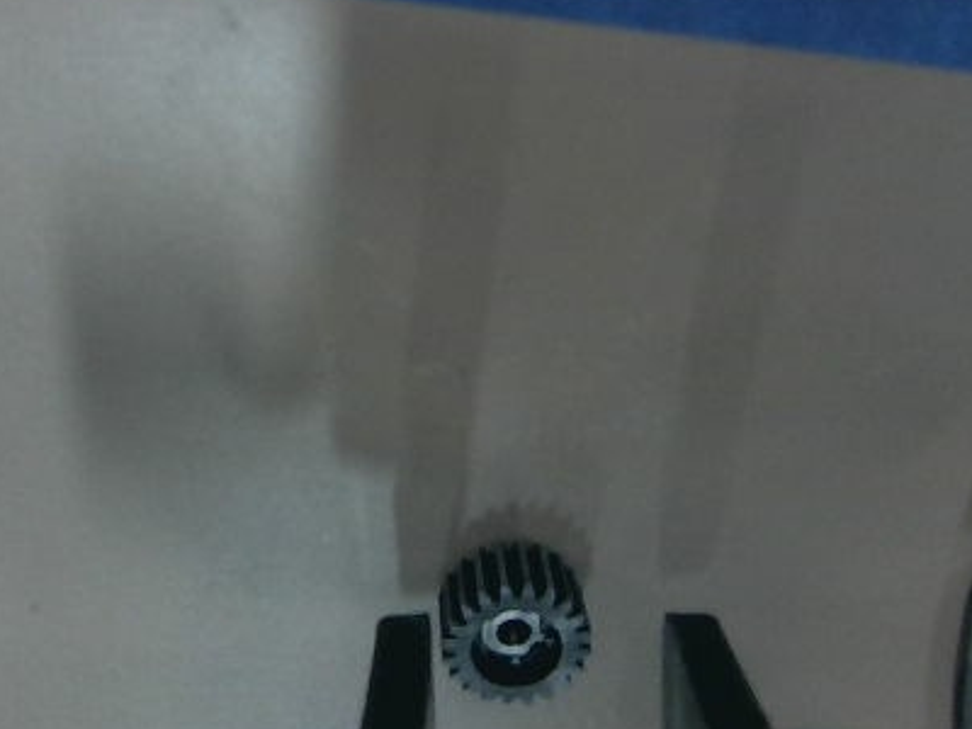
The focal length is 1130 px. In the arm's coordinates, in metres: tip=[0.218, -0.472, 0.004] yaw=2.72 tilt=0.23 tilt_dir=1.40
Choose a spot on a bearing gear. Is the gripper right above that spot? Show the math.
Bearing gear: at (513, 628)
Where the gripper would land: (543, 671)
Offset right in the image ≈ -0.003 m
Offset up in the image ≈ 0.005 m
Image right, in the arm's axes = (cos(yaw), sin(yaw)) = (cos(2.72), sin(2.72)) = (-0.912, 0.409)
Image up, in the arm's axes = (-sin(yaw), cos(yaw)) = (-0.409, -0.912)
Move = offset right × image right + offset up × image up = -0.003 × (-0.912, 0.409) + 0.005 × (-0.409, -0.912) = (0.001, -0.006) m
Goal = tip + move = (0.218, -0.472) + (0.001, -0.006) = (0.219, -0.478) m
Distance to move = √(0.001² + (-0.006)²) = 0.006 m
Lined up (within 0.02 m)? 0.006 < 0.02, so yes
